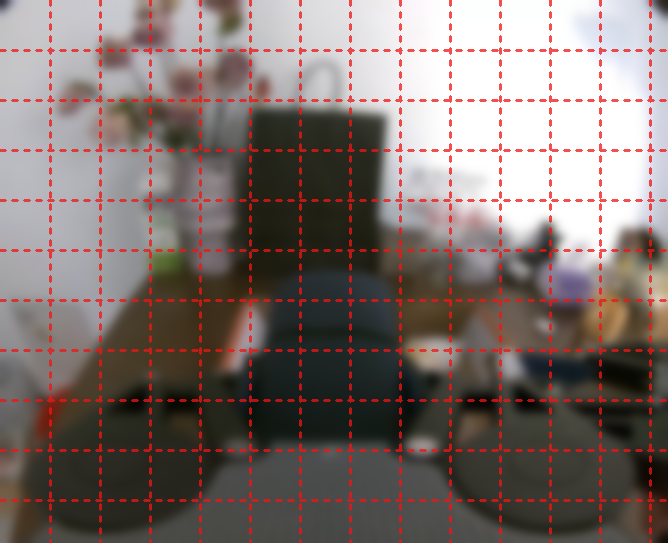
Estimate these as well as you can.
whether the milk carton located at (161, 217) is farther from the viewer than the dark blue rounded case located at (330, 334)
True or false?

true

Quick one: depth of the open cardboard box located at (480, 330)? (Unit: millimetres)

405 millimeters

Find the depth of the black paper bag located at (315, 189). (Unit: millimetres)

562 millimeters

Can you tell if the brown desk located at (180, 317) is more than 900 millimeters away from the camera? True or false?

false

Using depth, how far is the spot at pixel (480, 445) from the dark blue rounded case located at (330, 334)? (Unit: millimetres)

84 millimeters

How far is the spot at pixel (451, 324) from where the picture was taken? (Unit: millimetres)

444 millimeters

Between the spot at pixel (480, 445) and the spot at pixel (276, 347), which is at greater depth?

the spot at pixel (276, 347)

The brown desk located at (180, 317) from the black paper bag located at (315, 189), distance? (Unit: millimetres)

335 millimeters

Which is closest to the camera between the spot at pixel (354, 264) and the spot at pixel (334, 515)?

the spot at pixel (334, 515)

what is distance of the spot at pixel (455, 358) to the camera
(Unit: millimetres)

352 millimeters

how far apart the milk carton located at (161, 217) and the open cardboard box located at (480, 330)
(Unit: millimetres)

616 millimeters

